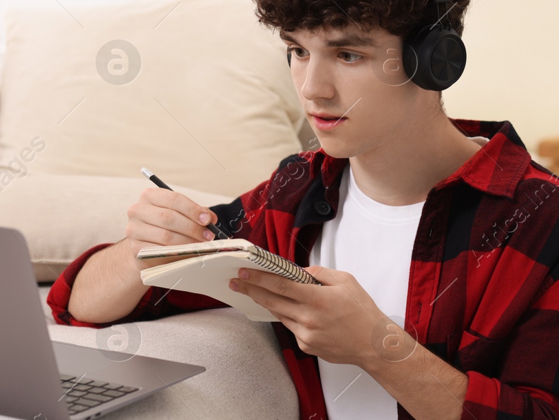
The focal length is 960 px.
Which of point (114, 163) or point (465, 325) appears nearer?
point (465, 325)

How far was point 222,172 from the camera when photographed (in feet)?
5.04

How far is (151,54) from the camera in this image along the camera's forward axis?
1.58 m

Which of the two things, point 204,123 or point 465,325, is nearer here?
point 465,325

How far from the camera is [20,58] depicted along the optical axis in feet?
5.41

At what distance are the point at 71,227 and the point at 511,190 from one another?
653mm

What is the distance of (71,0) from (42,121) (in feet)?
5.78

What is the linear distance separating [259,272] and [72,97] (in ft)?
2.72

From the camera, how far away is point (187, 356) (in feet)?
3.34

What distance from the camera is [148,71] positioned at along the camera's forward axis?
157 cm

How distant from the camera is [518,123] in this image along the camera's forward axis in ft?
8.53

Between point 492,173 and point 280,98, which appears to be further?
point 280,98

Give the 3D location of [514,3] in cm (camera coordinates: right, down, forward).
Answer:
(65, -57, 264)

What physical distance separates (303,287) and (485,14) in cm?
197

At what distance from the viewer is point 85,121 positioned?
1.56 m

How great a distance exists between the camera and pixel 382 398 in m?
1.04

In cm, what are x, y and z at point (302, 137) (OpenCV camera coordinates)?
(4, -13, 172)

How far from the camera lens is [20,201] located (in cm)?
138

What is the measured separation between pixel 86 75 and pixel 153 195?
0.63m

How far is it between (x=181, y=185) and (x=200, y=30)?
0.92ft

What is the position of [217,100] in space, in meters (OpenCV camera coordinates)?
(-0.10, -0.18, 1.56)
